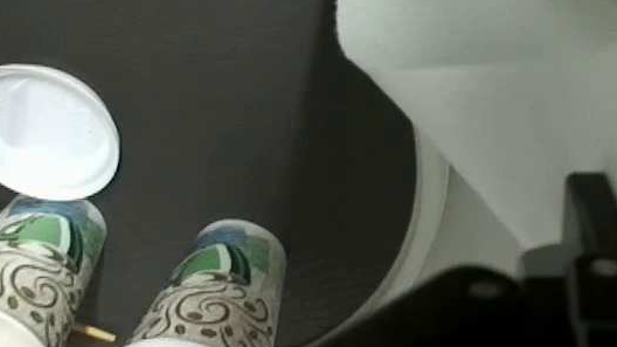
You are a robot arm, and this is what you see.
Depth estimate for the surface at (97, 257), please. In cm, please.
57.7 centimetres
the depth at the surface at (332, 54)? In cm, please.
46.4 centimetres
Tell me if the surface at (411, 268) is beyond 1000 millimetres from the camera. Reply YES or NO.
NO
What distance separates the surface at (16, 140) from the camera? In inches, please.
21.8 inches
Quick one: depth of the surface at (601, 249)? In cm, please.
13.0 centimetres
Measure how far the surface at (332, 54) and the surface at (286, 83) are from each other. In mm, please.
35 millimetres
